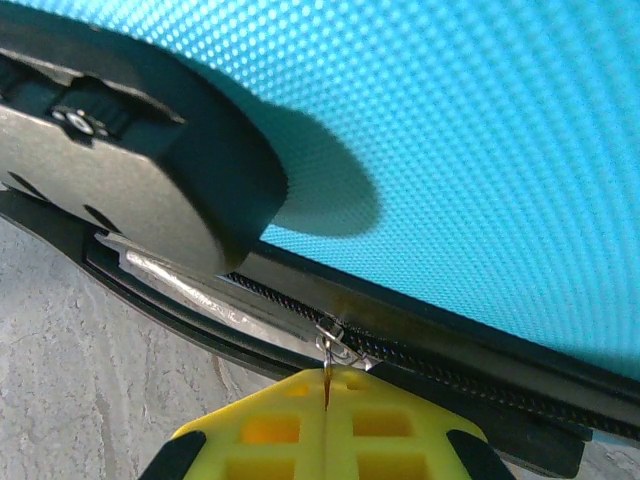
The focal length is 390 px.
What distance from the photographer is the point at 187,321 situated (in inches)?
4.21

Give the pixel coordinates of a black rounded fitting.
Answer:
[130, 171]

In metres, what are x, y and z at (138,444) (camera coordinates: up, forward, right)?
(-0.091, 0.173, -0.082)

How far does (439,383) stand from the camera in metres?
0.081

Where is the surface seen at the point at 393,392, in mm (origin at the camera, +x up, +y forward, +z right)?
(-30, 77, 14)

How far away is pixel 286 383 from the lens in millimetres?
82

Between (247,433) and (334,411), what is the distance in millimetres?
16

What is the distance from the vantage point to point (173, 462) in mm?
56

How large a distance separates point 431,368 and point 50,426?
189mm

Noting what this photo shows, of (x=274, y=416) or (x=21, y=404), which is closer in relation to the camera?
(x=274, y=416)

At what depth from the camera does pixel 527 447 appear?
0.083 m

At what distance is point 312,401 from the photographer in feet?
0.242

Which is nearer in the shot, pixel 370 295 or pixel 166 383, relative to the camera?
pixel 370 295

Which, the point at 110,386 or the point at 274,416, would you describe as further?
the point at 110,386

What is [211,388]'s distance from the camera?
7.14 inches

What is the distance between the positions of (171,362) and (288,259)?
14.1 centimetres

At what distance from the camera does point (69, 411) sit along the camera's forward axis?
0.183 meters

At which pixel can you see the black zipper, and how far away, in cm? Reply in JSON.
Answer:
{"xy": [450, 370], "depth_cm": 8.1}
